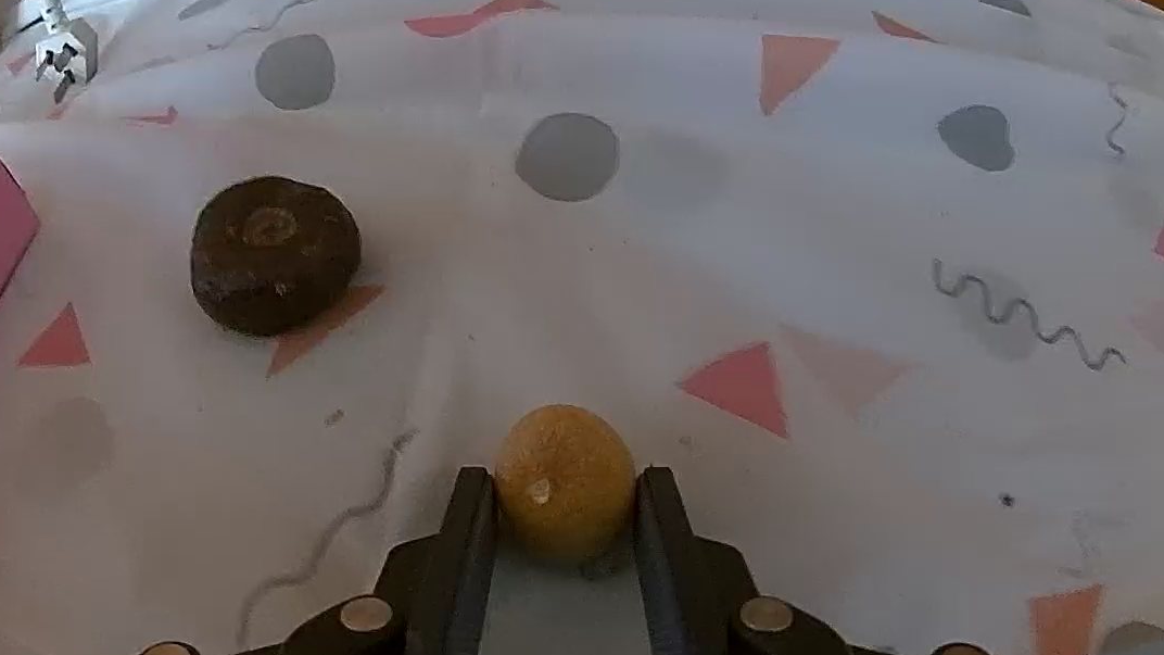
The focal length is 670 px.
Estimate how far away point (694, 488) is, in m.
0.128
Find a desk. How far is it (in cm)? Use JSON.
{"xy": [795, 225], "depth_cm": 17.1}
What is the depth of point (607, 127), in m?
0.192
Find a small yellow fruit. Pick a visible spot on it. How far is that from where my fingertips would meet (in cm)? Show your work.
Where the fingertips would meet: pixel (566, 492), depth ≈ 12.9 cm
Small yellow fruit: pixel (566, 499), depth ≈ 10.8 cm
Ahead = object depth − fingertip depth = 10.8 − 12.9 = -2.1 cm
Right of the fingertips ≈ 0.0 cm
Down from the fingertips ≈ -0.5 cm
Total distance = √(ahead² + right² + down²) = √((-2.1)² + 0.0² + (-0.5)²) = 2.2 cm
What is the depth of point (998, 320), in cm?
15.0
